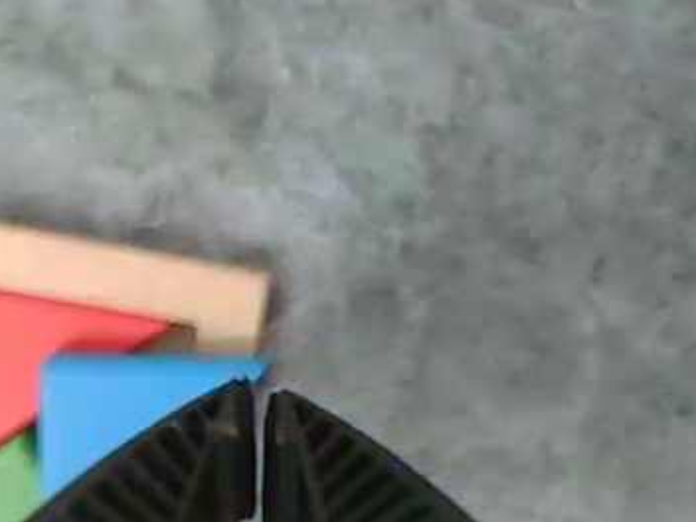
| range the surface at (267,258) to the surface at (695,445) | 83mm |
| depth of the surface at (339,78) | 153mm |
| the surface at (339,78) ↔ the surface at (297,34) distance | 10mm |
